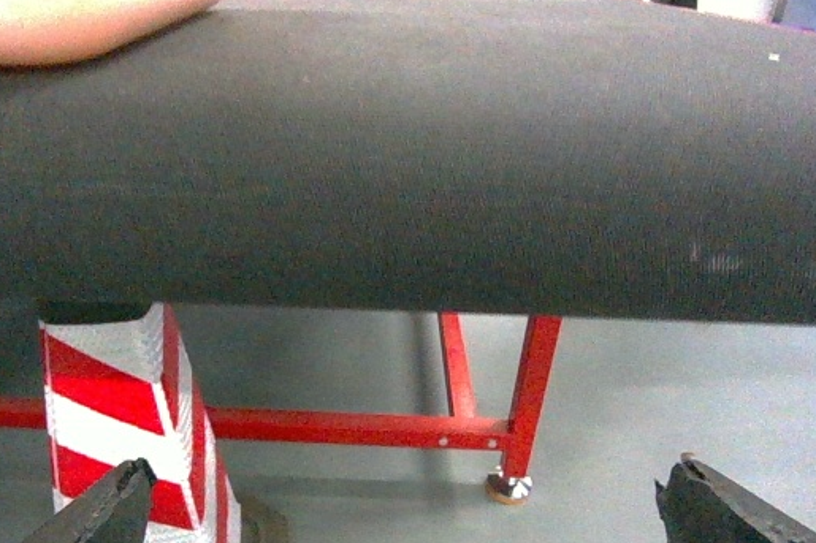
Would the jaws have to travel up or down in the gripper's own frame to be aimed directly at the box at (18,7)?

up

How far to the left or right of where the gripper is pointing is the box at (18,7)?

12.3 cm to the left

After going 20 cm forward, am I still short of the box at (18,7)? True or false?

false

